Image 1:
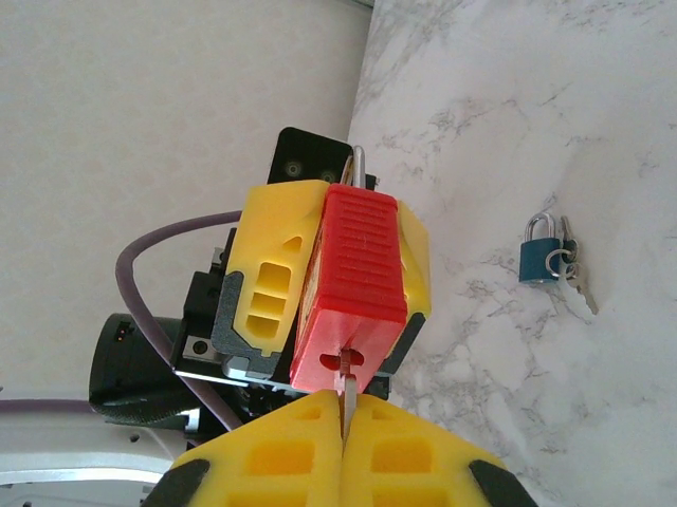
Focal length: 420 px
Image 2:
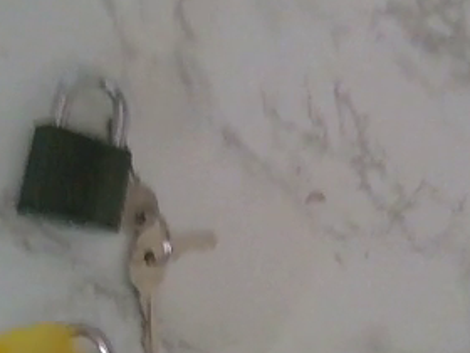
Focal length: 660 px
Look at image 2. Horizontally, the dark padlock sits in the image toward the left.
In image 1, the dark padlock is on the right.
